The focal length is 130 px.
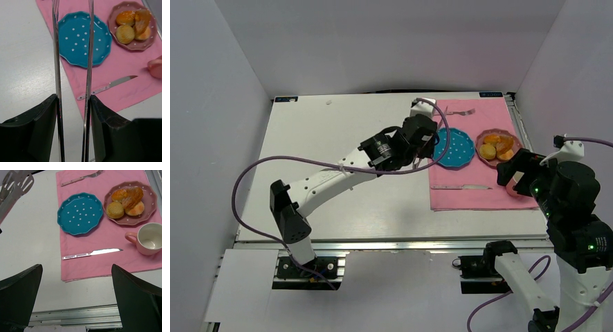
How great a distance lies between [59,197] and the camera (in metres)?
0.625

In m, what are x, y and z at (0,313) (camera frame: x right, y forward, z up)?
(-0.045, 0.074, -0.035)

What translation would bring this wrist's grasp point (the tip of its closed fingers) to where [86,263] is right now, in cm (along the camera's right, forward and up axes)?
(2.5, 35.2, -2.7)

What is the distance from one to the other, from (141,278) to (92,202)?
1.178 ft

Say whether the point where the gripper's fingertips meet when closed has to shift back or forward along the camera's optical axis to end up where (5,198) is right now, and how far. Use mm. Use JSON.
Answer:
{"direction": "forward", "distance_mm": 129}

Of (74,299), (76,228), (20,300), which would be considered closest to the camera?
(20,300)

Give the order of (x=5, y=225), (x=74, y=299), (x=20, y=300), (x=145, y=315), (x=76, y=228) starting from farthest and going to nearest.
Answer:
(x=5, y=225) → (x=76, y=228) → (x=74, y=299) → (x=20, y=300) → (x=145, y=315)

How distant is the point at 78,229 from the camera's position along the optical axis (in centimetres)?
54.3

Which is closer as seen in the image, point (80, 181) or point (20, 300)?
point (20, 300)

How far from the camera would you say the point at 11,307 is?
0.085 metres

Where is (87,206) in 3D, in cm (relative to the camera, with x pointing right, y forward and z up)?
(2.9, 56.4, 19.0)

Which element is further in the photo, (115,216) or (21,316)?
(115,216)

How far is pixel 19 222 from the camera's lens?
2.152ft

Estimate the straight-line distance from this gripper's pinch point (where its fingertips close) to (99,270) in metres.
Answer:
0.342

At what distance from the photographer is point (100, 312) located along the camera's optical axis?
1.461ft

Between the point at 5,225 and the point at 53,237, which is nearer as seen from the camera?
the point at 53,237

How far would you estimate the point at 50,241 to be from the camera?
574mm

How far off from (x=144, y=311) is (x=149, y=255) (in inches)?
15.91

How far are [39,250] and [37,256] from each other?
0.091ft

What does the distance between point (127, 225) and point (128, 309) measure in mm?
438

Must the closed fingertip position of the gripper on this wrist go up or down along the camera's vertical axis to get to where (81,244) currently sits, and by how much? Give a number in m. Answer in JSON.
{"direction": "up", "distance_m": 0.045}

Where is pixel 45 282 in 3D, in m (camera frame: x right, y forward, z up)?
(-0.143, 0.527, -0.128)

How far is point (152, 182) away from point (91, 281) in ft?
1.570

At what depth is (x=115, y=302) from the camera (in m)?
0.438

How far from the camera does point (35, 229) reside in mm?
614

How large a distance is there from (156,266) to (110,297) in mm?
184

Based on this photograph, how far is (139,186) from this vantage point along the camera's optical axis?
1.702 ft
